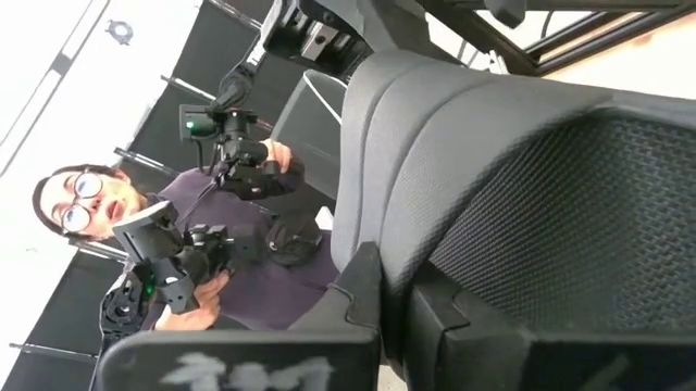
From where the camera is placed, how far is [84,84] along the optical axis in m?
1.992

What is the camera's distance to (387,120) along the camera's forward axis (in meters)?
0.114

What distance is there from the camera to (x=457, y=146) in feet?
0.269

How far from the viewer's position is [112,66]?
2023mm

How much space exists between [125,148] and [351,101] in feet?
7.516

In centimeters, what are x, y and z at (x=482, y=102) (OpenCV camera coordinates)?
(3.3, -2.4, 8.6)

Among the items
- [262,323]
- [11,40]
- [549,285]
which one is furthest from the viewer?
[11,40]

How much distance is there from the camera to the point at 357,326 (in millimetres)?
58

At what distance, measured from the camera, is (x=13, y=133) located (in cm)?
188.2

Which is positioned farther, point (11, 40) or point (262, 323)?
point (11, 40)

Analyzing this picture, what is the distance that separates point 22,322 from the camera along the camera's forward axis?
1795 mm

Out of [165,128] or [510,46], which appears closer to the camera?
[510,46]

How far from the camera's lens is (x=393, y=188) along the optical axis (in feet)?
0.324

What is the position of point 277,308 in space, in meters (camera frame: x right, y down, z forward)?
(-0.166, 0.258, 0.815)

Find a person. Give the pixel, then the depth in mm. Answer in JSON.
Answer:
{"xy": [285, 285], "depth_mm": 827}

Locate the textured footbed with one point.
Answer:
(566, 206)

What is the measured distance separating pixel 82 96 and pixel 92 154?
1.131 ft

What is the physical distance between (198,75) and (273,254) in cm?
157.5

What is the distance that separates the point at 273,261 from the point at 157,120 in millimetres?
1631
